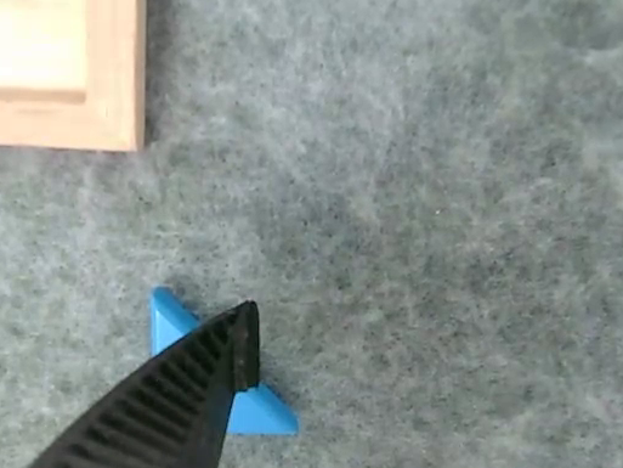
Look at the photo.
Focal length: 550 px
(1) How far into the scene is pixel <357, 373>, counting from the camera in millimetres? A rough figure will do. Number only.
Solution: 147
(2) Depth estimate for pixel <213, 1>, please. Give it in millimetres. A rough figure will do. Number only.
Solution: 126
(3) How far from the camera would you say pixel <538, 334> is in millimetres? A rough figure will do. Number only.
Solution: 149
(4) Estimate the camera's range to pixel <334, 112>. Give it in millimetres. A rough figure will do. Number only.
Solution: 133
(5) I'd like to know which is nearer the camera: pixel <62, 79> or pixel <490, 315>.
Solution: pixel <62, 79>
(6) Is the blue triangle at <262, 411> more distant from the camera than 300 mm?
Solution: Nope.
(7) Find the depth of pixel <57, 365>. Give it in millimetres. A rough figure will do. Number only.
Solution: 139
